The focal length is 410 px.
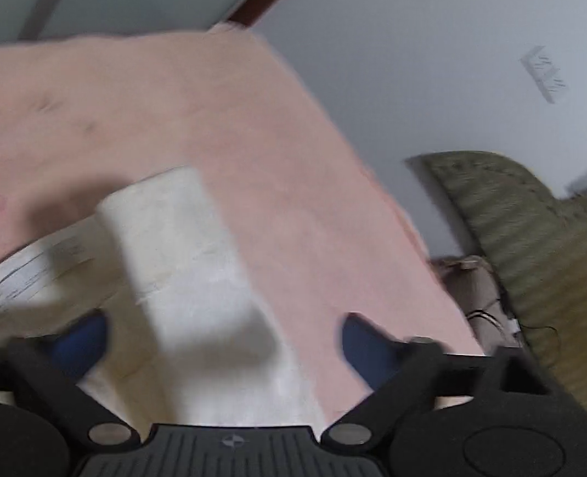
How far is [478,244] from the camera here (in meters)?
1.31

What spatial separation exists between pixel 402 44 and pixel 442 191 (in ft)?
1.61

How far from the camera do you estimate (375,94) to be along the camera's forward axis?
1.23m

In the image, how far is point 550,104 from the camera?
1.06m

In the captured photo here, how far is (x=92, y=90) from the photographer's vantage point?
8.90 inches

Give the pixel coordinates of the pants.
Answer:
[193,284]

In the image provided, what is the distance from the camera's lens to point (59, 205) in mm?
178

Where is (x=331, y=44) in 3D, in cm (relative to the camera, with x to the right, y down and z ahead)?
(13.6, -61.2, 119.8)

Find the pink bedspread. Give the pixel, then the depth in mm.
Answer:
[16, 137], 168 mm

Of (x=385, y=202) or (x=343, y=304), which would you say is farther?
(x=385, y=202)

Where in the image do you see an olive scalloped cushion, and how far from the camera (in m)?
(566, 268), 1.223 m

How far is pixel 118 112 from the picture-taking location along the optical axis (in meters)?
0.24

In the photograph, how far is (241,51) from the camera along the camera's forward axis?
450 mm

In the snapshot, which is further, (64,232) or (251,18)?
(251,18)

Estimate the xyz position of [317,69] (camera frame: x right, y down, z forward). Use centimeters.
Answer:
(8.9, -54.0, 124.5)

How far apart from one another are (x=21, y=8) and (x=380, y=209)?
658 millimetres

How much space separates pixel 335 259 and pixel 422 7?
1055mm

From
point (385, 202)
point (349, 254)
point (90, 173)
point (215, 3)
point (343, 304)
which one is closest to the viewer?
point (90, 173)

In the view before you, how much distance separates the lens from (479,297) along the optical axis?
3.733 ft

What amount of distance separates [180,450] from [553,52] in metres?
1.39
